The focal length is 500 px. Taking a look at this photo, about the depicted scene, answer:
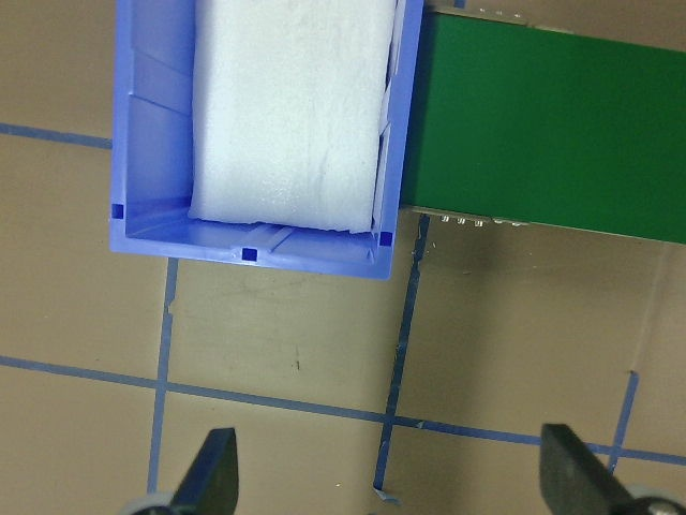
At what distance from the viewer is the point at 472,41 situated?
387 mm

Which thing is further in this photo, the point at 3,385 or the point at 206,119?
the point at 3,385

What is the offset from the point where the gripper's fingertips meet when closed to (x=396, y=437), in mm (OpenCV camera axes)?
(40, 128, 359)

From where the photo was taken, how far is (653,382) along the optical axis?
19.84 inches

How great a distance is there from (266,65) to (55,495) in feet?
1.653

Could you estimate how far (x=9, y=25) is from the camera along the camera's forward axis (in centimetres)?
46.0

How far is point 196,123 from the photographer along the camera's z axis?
0.437m

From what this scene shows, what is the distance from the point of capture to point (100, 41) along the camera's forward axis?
0.461 metres

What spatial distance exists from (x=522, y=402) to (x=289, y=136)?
35.1 centimetres

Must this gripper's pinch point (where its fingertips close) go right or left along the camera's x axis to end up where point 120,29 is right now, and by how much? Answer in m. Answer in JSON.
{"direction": "left", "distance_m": 0.161}

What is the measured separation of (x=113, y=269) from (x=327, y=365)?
0.772ft

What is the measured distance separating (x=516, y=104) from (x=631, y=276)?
22.1 centimetres

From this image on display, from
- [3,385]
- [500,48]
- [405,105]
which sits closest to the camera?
[405,105]

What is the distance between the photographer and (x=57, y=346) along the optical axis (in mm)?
511

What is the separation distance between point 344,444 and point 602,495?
0.440 meters

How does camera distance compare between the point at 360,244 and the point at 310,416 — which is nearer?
the point at 360,244

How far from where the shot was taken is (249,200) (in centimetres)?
44.8

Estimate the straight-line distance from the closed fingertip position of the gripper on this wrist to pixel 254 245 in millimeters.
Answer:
230

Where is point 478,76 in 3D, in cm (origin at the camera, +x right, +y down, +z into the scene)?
(10.4, -14.4, 39.1)

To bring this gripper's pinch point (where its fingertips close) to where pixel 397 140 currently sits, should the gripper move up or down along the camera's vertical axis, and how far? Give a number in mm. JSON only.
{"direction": "up", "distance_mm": 140}

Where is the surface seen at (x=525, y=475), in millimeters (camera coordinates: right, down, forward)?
(190, 228, 523)

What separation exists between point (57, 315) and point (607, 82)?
54.9 centimetres

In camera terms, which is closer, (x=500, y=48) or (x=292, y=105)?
(x=500, y=48)

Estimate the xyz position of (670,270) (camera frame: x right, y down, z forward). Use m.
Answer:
(0.317, 0.011, 0.485)

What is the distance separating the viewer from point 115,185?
34.7 centimetres

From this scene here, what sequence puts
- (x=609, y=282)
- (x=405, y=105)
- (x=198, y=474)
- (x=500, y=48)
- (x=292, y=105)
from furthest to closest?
(x=609, y=282)
(x=292, y=105)
(x=500, y=48)
(x=405, y=105)
(x=198, y=474)

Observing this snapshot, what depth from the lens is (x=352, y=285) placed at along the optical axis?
49.4 cm
